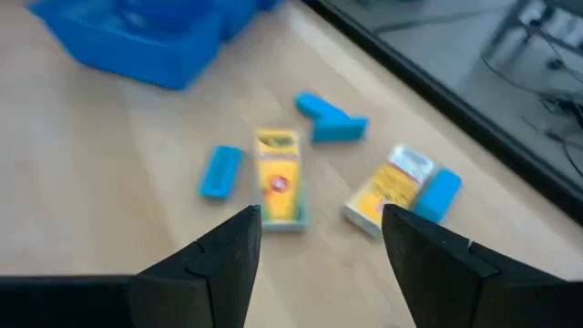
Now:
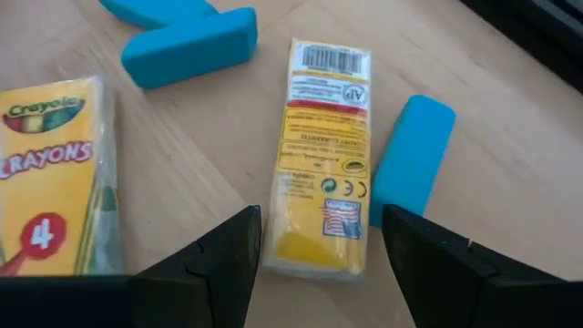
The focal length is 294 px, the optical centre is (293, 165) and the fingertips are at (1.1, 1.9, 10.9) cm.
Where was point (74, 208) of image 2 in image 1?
[291, 177]
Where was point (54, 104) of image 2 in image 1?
[280, 138]
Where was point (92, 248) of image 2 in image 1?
[299, 193]
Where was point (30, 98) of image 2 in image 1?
[270, 134]
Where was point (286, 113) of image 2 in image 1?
[380, 161]
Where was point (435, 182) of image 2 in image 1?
[449, 211]
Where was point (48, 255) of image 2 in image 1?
[283, 192]
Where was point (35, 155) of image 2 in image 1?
[274, 154]
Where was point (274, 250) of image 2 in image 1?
[353, 203]
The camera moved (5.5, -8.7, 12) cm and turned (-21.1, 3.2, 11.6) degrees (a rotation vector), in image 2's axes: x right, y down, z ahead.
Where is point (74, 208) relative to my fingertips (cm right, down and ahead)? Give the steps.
In image 1: (291, 177)
Lens distortion: small
Corrected for the turn = (291, 177) rotated by (21.1, -3.2, -11.6) degrees = (265, 68)
Shift in x = 265 - 74 = 191 px
Pixels from centre = 265 - 293 = -28 px
Depth = (focal length × move right - pixels from centre × move ahead) / shift = (294 × 5.5 - (-28) × 12) / 191 = (1617 - (-336)) / 191 = 1953 / 191 = 10.2 cm
Right of the camera = (x - centre x) × depth / focal length = (74 - 293) × 10.2 / 294 = -7.6 cm
Down from the camera = (y - centre y) × depth / focal length = (208 - 165) × 10.2 / 294 = 1.5 cm
Offset = (right, down, depth) - fingertips = (-7.6, 1.5, 10.2) - (1.1, 1.9, 10.9) = (-8.7, -0.4, -0.7) cm
Between the fingers? no
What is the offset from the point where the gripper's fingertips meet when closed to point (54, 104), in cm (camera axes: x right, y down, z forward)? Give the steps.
In image 1: (280, 138)
Lens distortion: small
Corrected for the turn = (280, 138) rotated by (21.1, -3.2, -11.6) degrees = (243, 25)
Shift in x = 243 - 54 = 189 px
Pixels from centre = 243 - 293 = -50 px
Depth = (focal length × move right - pixels from centre × move ahead) / shift = (294 × 5.5 - (-50) × 12) / 189 = (1617 - (-600)) / 189 = 2217 / 189 = 11.7 cm
Right of the camera ≈ -9.7 cm
Down from the camera ≈ -2.5 cm
Offset = (right, down, depth) - fingertips = (-9.7, -2.5, 11.7) - (1.1, 1.9, 10.9) = (-10.8, -4.4, 0.8) cm
Between the fingers? no
